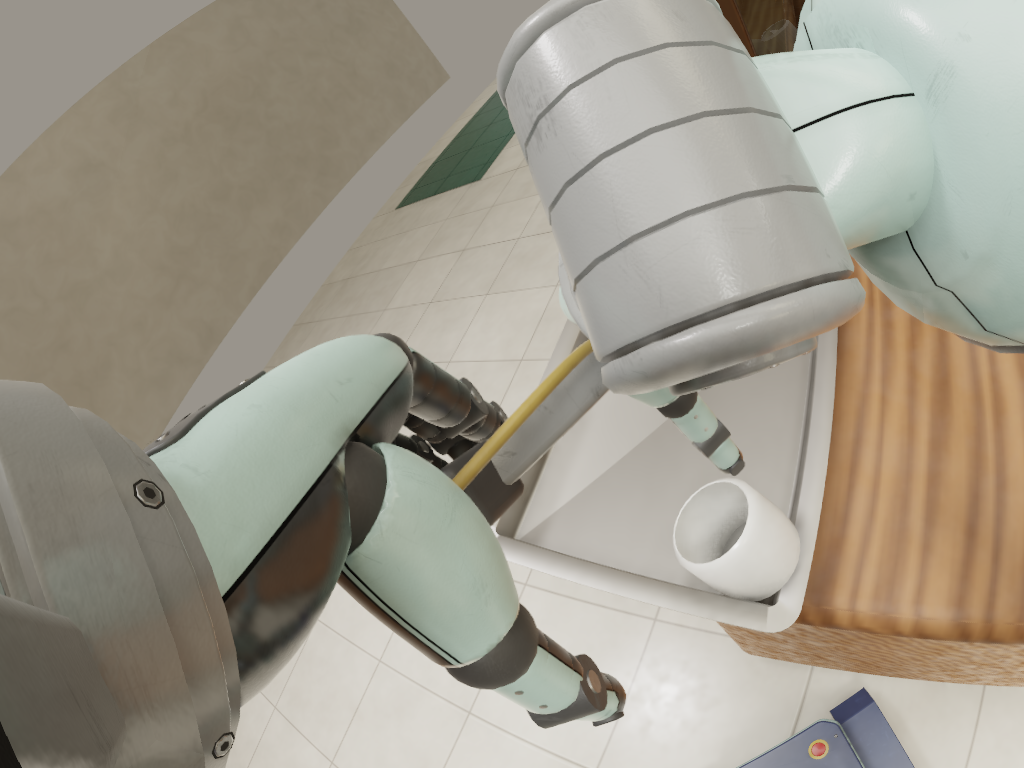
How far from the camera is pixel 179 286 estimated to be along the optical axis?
17.947 ft

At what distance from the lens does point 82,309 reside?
4.525 meters

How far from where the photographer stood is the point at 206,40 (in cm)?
526.8

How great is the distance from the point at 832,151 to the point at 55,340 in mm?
6638

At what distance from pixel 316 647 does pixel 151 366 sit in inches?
190.56

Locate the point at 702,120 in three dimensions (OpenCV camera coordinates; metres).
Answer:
(0.027, -0.038, 0.066)

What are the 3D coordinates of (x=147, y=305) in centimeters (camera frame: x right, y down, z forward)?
(-431.8, -93.0, 516.1)

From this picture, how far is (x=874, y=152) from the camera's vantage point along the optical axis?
70 millimetres

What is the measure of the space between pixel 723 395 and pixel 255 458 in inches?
24.45

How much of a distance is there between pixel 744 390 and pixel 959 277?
1.854 feet

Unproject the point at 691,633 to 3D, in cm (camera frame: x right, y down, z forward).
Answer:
(52.0, 72.3, 134.9)

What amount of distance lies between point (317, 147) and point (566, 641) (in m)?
7.483

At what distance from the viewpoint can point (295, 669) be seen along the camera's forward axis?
204.5cm

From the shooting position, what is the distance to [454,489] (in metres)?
0.097

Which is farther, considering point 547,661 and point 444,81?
point 444,81

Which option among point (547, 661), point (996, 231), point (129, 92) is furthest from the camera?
point (129, 92)

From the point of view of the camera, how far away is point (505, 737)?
4.654 feet

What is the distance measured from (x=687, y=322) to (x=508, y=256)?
3.231 meters

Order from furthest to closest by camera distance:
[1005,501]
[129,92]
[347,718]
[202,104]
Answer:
[202,104], [129,92], [347,718], [1005,501]

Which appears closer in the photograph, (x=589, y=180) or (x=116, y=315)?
(x=589, y=180)

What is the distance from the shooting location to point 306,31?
644.6 cm

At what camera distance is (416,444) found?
20.9 cm
